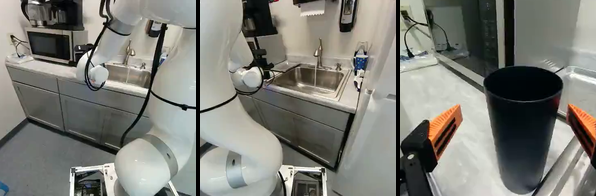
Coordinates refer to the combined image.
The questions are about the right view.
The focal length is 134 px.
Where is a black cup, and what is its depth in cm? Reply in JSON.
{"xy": [522, 131], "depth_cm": 13.0}
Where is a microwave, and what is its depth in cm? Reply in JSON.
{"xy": [547, 11], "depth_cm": 35.4}
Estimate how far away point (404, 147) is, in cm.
10.2
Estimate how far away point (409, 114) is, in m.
0.35
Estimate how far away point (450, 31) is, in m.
0.46
